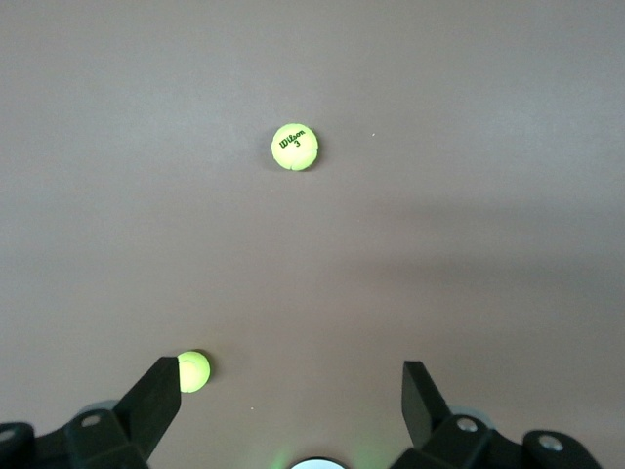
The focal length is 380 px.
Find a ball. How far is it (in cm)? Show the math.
Location: (294, 146)
Edges: (294, 123), (294, 170)
Span in pixels = 170 − 123 = 47 px
Real span ≈ 6.7 cm
Distance from the camera = focal length × real span / span in pixels = 380 × 6.7 / 47 = 54.2 cm
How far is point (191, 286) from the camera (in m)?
0.654
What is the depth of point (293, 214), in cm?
62.2
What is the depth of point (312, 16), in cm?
56.1
